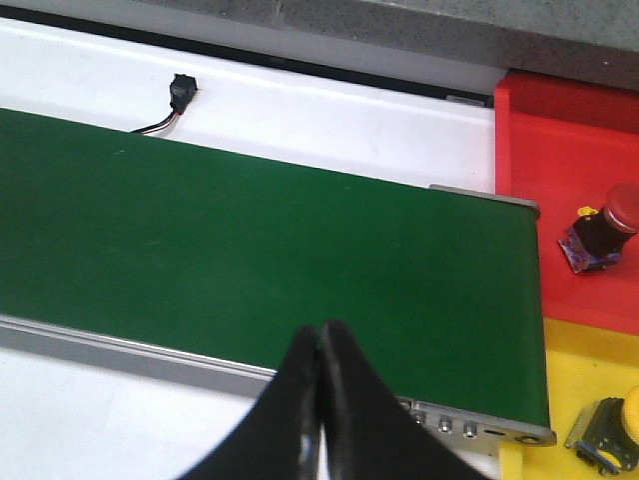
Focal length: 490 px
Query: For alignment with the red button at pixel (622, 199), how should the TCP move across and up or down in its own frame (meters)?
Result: Right: 0.208 m; down: 0.031 m
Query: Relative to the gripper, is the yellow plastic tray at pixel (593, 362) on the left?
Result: No
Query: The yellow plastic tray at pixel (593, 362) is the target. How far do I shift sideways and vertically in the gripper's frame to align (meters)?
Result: Right: 0.196 m; down: 0.146 m
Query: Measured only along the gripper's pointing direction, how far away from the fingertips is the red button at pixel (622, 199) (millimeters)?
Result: Roughly 234 mm
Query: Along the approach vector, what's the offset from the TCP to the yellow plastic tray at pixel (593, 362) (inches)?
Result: Roughly 8.1 in
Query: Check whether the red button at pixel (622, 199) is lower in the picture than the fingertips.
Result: No
